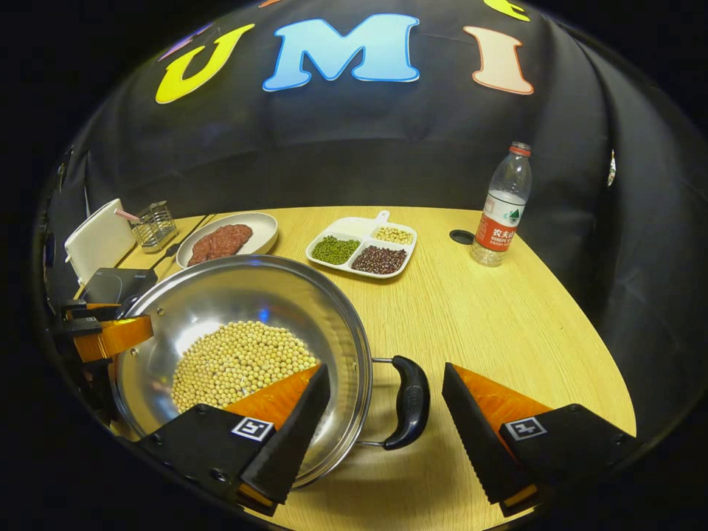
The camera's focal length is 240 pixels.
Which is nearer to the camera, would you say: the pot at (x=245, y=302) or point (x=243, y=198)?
pot at (x=245, y=302)
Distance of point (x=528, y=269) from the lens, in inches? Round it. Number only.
13
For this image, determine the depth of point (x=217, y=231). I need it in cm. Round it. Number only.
41
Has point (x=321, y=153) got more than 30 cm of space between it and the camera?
Yep.
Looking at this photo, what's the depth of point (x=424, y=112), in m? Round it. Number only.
0.41
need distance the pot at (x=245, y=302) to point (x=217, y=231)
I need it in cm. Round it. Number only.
23
